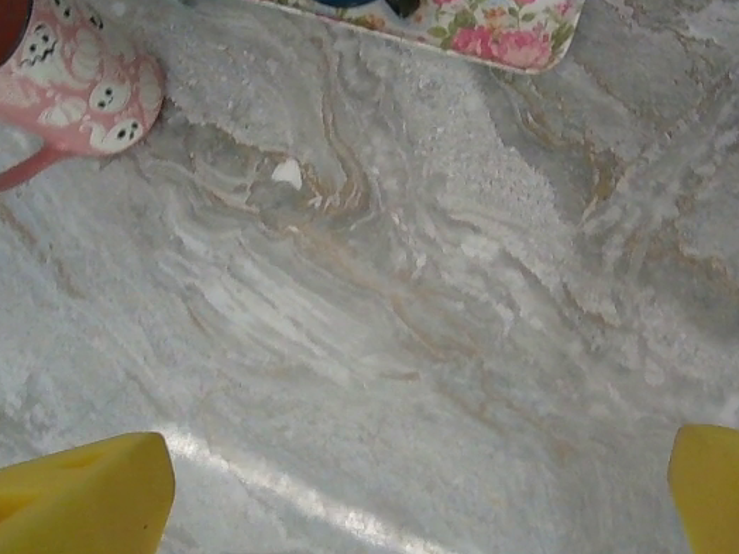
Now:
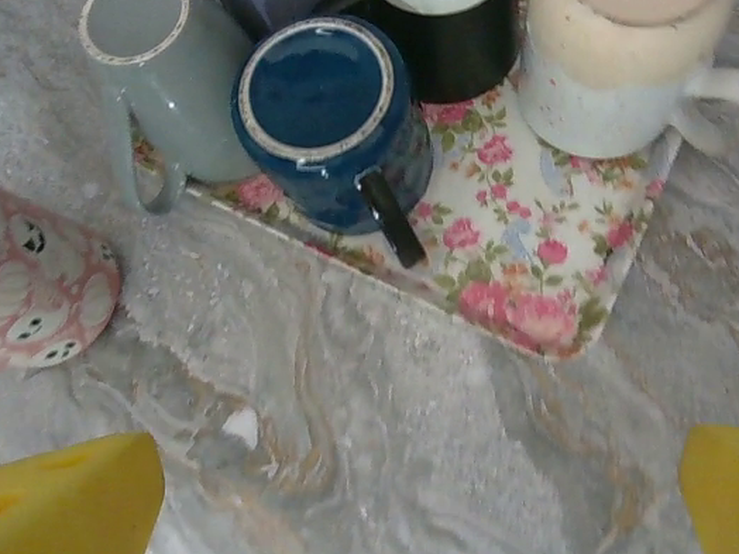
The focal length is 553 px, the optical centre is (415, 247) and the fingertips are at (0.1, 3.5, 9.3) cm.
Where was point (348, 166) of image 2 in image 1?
out of view
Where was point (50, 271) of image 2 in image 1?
[111, 48]
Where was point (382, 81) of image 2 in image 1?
out of view
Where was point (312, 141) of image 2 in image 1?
out of view
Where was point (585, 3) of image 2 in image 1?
out of view
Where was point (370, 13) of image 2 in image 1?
out of view
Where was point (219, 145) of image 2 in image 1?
out of view
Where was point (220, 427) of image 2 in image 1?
[270, 177]
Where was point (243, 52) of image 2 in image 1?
out of view
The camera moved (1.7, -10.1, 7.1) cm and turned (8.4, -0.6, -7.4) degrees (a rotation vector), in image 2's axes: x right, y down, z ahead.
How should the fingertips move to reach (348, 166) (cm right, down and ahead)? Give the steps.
In image 1: out of view, so can't triangulate
Depth by eye ≈ 23.6 cm
Right of the camera = (x − centre x) × depth ÷ focal length = (348 − 415) × 23.6 ÷ 553 = -2.9 cm
Down from the camera = (y − centre y) × depth ÷ focal length = (166 − 247) × 23.6 ÷ 553 = -3.5 cm
Offset = (right, down, depth) − fingertips = (-2.9, -3.5, 23.6) − (0.1, 3.5, 9.3) = (-3.0, -7.0, 14.3) cm
Would the fingertips close on that exact spot? no
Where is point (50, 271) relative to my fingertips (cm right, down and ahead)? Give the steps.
In image 1: (111, 48)
Lens distortion: small
Without the rotation = (111, 48) rotated by (-8.4, 0.6, 7.4) degrees = (153, 102)
Parallax in y = 102 − 271 = -169 px
Pixels from centre = 102 − 247 = -145 px
Depth = (focal length × move down − pixels from centre × move ahead) ÷ parallax = (553 × (-10.1) − (-145) × 7.1) ÷ (-169) = (-5585.3 − (-1029.5)) ÷ (-169) = -4555.8 ÷ (-169) = 27.0 cm
Right of the camera ≈ -18.1 cm
Down from the camera ≈ 1.2 cm
Offset = (right, down, depth) − fingertips = (-18.1, 1.2, 27.0) − (0.1, 3.5, 9.3) = (-18.2, -2.3, 17.7) cm
Would the fingertips close on that exact spot? no
